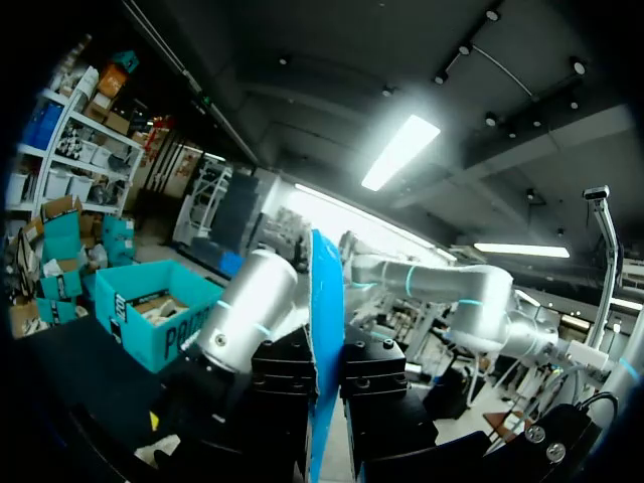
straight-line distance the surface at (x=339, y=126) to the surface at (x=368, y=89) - 1.07 m
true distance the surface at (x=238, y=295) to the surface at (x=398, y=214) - 4.94 m
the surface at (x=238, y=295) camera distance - 0.28 m
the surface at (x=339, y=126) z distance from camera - 3.05 m
